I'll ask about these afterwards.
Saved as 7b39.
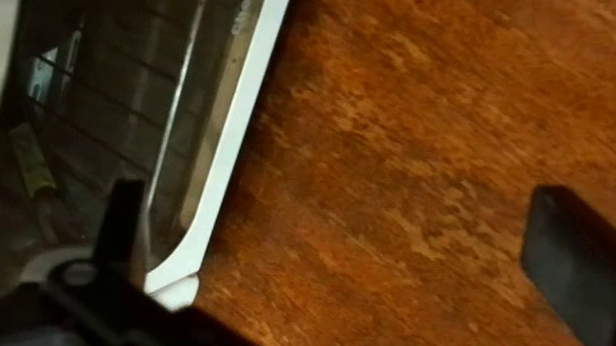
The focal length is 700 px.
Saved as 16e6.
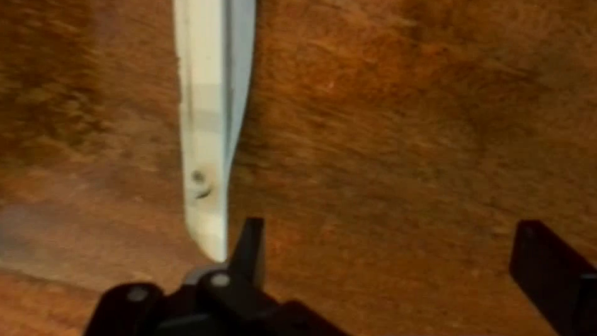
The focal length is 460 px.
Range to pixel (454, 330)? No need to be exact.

That's 0.24 metres.

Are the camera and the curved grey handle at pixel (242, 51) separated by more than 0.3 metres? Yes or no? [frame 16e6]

No

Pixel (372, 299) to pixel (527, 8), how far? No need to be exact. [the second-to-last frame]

I'd say 0.14 metres.

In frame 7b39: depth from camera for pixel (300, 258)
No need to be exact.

It's roughly 0.33 metres from the lens.

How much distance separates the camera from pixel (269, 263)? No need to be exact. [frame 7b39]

0.34 metres from the camera.

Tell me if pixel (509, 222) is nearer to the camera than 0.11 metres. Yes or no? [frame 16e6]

No

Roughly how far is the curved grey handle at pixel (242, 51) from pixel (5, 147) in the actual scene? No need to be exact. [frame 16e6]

My estimate is 0.14 metres.

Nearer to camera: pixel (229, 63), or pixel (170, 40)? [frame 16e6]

Going with pixel (229, 63).

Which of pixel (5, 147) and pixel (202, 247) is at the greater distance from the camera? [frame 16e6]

Pixel (5, 147) is the farther one.

